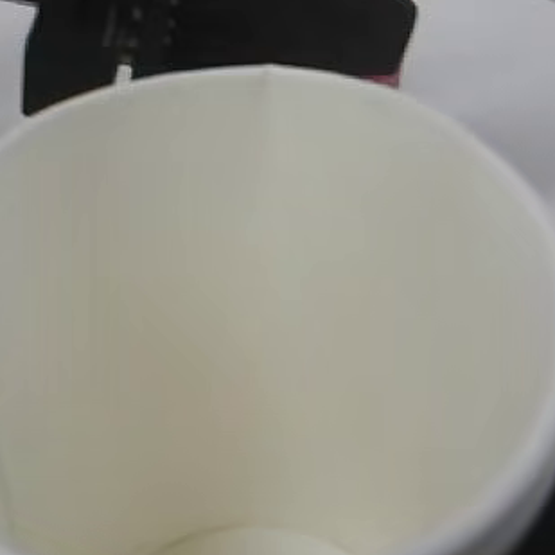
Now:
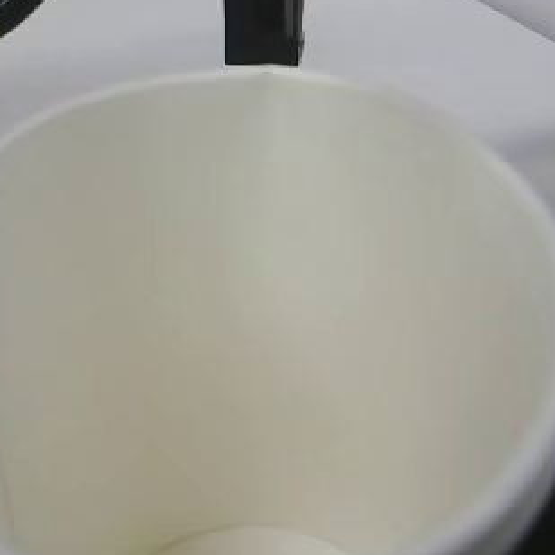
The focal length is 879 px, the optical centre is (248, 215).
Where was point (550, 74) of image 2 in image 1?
[490, 6]
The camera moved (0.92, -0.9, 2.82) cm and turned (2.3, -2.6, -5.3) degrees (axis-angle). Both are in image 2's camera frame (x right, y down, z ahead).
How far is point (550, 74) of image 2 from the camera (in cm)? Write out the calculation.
In image 1: (490, 6)
Lens distortion: small
Corrected for the turn = (490, 6) rotated by (-2.3, 2.6, 5.3) degrees = (548, 65)
Shift in y = 65 - 74 = -9 px, too small to triangulate
Estimated depth ~ 44.3 cm
